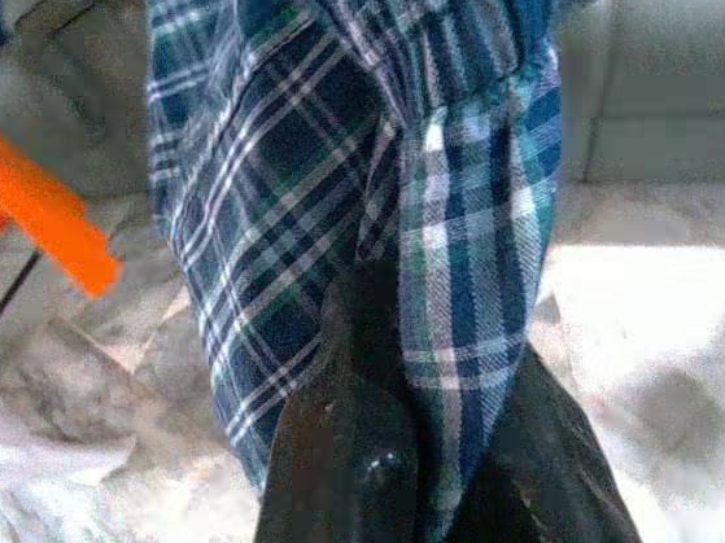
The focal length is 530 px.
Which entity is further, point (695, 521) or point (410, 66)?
point (695, 521)

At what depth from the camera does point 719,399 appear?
75.2cm

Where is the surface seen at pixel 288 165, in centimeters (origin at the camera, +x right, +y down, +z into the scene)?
(-1.5, -2.2, 11.0)

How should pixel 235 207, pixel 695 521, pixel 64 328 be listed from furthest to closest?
1. pixel 64 328
2. pixel 695 521
3. pixel 235 207

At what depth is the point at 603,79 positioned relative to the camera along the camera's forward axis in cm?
68.6

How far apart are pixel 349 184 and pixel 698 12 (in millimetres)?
706

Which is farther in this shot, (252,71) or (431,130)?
(252,71)

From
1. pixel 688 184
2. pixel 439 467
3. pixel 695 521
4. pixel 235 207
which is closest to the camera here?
pixel 439 467

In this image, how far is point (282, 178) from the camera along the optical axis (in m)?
0.11

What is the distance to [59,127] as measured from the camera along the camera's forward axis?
1.01 metres

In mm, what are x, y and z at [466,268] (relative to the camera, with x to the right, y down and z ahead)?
(12, 0, 60)

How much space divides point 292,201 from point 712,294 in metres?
0.92

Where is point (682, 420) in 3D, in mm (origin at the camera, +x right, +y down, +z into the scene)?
(465, 217, 749)

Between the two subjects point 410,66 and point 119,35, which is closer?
point 410,66

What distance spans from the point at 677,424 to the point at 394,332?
847mm

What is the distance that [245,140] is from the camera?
0.12 m

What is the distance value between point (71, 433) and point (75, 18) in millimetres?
728

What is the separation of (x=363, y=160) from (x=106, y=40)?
0.94m

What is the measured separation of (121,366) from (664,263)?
101.9 cm

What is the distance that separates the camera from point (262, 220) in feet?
0.37

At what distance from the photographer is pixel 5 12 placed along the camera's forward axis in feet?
2.79

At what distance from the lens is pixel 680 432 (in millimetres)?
743

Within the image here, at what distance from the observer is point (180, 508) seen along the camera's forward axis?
2.829 feet
